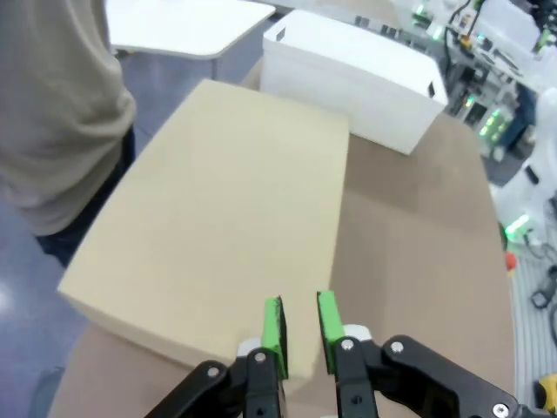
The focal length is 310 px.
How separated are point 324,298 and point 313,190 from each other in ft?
0.648

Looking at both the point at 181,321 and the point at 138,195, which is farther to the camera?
the point at 138,195

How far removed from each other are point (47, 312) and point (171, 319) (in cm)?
124.1

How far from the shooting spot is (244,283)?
0.248 m

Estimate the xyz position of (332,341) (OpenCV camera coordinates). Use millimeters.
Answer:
(17, 40, 103)

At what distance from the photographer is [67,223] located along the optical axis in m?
0.409

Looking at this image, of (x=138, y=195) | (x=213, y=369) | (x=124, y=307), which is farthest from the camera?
(x=138, y=195)

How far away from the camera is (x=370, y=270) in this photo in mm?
420

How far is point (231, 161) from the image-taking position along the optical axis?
0.317 metres

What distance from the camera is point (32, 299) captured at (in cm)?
102.3

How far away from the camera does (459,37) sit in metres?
1.850

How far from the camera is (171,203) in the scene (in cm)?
27.2

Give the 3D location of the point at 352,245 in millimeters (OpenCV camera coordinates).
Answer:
(98, 27, 439)

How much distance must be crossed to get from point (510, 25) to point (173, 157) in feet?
10.103

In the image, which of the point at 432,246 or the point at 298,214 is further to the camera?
the point at 432,246

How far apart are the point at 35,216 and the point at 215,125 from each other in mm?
306

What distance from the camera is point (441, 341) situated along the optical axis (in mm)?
376

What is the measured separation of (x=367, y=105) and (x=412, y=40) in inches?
73.23

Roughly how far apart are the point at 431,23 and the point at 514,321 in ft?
7.722

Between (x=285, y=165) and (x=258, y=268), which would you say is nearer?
(x=258, y=268)

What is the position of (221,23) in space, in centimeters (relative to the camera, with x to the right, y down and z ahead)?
(-19.9, -64.0, 84.3)

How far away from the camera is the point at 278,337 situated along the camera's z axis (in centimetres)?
10.9

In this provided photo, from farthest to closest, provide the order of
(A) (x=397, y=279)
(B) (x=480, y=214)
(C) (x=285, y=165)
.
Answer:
(B) (x=480, y=214) → (A) (x=397, y=279) → (C) (x=285, y=165)
